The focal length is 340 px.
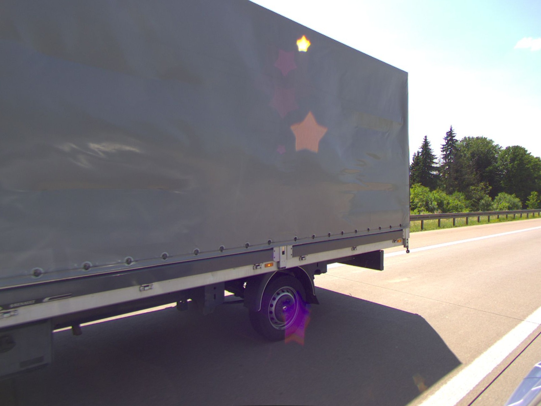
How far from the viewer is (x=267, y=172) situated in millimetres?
3089

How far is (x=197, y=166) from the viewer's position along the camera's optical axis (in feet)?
8.59

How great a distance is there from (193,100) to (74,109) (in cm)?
81

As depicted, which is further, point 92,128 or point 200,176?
point 200,176

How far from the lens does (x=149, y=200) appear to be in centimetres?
241

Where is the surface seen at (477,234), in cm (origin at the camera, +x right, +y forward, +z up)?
(905, 1448, -130)

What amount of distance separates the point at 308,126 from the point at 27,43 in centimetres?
228

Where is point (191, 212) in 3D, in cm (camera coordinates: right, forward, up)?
(-62, 264, -7)

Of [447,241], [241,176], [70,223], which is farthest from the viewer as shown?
[447,241]

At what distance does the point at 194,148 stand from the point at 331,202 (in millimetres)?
1680

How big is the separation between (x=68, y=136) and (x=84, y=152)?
133 millimetres

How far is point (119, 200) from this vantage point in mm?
2287

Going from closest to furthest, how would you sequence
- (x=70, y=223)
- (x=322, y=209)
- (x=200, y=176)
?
(x=70, y=223), (x=200, y=176), (x=322, y=209)

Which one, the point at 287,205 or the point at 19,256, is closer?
the point at 19,256

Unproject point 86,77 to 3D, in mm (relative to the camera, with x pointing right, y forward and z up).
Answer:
(-1239, 2270, 808)

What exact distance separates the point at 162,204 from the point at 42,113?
37.6 inches

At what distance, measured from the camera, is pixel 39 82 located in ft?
7.12

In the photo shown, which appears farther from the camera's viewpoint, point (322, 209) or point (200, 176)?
point (322, 209)

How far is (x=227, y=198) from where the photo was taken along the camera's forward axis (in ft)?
9.42

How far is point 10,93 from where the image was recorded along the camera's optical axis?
214 cm

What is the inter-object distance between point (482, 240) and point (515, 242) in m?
1.04

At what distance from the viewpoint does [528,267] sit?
7357 millimetres

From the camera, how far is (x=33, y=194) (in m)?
2.19
